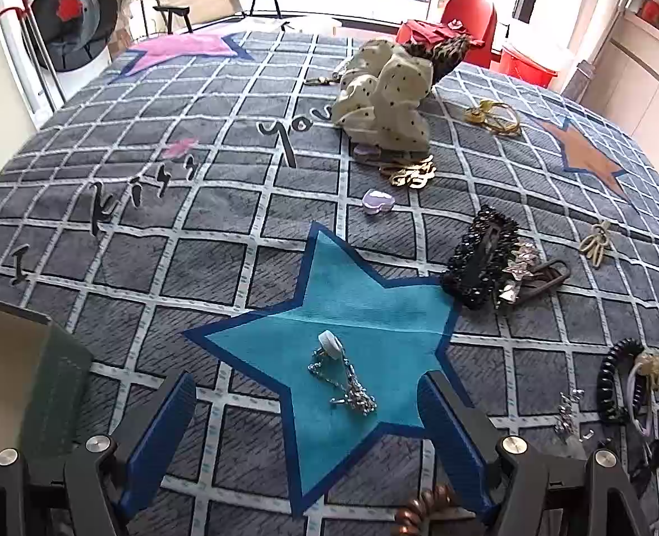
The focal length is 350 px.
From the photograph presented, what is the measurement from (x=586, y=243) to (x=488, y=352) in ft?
0.453

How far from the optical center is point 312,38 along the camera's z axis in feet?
1.200

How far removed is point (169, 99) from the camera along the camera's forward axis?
25.6 cm

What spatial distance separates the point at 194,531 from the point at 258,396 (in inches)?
2.46

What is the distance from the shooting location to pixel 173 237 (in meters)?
0.169

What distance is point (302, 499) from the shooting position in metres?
0.108

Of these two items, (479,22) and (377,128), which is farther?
(479,22)

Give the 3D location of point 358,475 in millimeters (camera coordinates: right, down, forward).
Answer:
(12, 79, 115)

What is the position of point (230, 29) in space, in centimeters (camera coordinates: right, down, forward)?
(-39.6, -102.2, 117.7)

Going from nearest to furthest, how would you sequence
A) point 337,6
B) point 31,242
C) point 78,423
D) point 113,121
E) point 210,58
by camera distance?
1. point 78,423
2. point 31,242
3. point 113,121
4. point 210,58
5. point 337,6

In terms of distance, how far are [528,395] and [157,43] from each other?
532 millimetres

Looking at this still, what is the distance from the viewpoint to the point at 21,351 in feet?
0.362

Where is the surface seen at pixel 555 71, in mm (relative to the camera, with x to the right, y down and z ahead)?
(1189, -1021, 1300)

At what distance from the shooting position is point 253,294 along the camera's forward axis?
0.510ft

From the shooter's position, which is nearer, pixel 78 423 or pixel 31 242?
pixel 78 423

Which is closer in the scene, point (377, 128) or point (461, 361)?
point (461, 361)

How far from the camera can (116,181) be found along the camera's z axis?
7.53 inches

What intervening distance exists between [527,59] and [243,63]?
5.454 feet

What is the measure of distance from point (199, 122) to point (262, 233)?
12.7 cm

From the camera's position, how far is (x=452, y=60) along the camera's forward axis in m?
0.251

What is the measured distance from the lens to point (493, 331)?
15.6cm

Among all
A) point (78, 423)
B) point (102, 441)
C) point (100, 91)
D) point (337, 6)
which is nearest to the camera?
point (102, 441)

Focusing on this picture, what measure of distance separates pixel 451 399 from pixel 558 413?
0.318 ft
